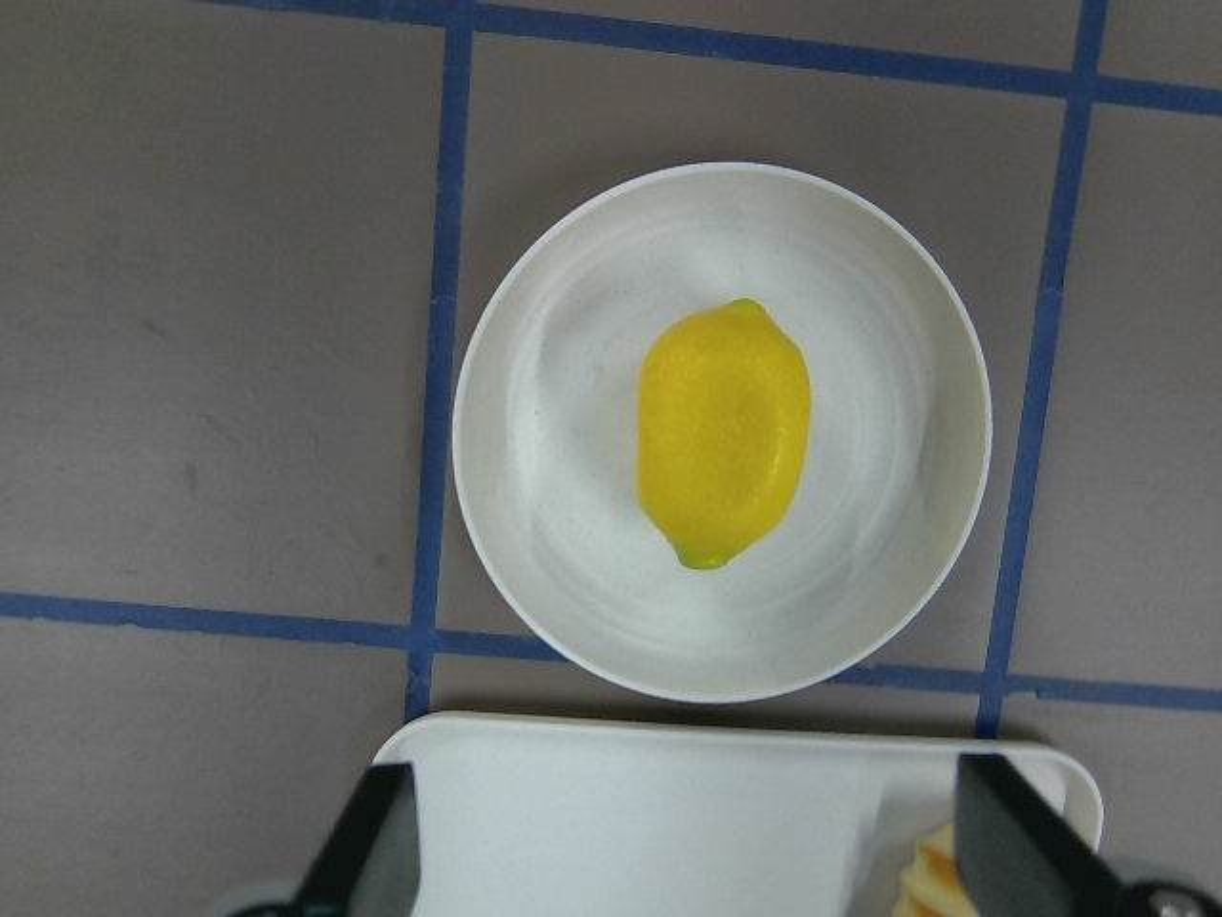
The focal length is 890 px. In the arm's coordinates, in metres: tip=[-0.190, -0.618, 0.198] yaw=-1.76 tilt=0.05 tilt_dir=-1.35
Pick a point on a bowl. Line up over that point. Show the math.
Bowl: pixel (673, 243)
Spot straight below the gripper: (626, 558)
Offset right in the image ≈ 0.019 m
Offset up in the image ≈ 0.122 m
Image right, in the arm's axes = (cos(yaw), sin(yaw)) = (cos(-1.76), sin(-1.76)) = (-0.188, -0.982)
Image up, in the arm's axes = (-sin(yaw), cos(yaw)) = (0.982, -0.188)
Move = offset right * image right + offset up * image up = 0.019 * (-0.188, -0.982) + 0.122 * (0.982, -0.188) = (0.116, -0.042) m
Goal = tip + move = (-0.190, -0.618) + (0.116, -0.042) = (-0.074, -0.660) m
Distance to move = sqrt(0.116^2 + (-0.042)^2) = 0.123 m
Lined up before moving (within 0.02 m)? 0.123 >= 0.02, so no
